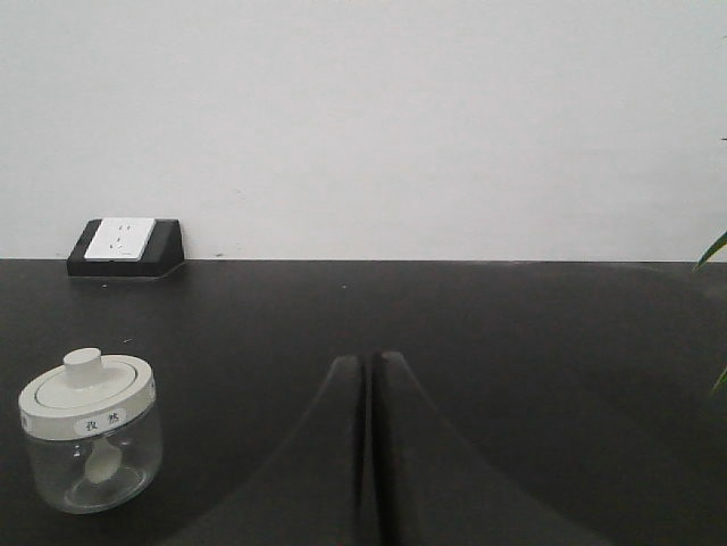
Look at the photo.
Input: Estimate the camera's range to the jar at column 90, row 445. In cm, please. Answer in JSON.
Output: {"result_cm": 35.4}
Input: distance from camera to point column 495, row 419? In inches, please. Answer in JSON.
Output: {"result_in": 18.6}
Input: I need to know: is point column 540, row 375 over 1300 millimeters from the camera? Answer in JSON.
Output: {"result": false}
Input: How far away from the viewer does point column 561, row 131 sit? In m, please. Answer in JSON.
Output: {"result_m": 0.824}
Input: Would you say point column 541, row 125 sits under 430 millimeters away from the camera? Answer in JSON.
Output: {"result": false}
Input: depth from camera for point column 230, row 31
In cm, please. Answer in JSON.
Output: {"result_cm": 80.8}
